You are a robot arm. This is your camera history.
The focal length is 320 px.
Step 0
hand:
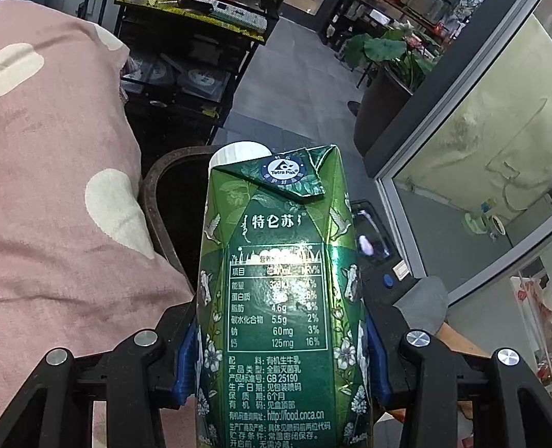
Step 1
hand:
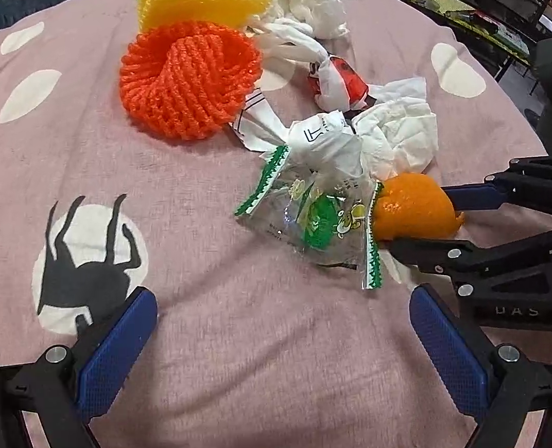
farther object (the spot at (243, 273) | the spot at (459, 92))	spot at (459, 92)
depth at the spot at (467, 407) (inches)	2.5
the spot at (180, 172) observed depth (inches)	6.5
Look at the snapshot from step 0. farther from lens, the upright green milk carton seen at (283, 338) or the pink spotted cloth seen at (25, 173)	pink spotted cloth
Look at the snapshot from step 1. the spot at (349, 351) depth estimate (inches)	4.9
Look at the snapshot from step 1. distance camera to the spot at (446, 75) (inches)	9.2
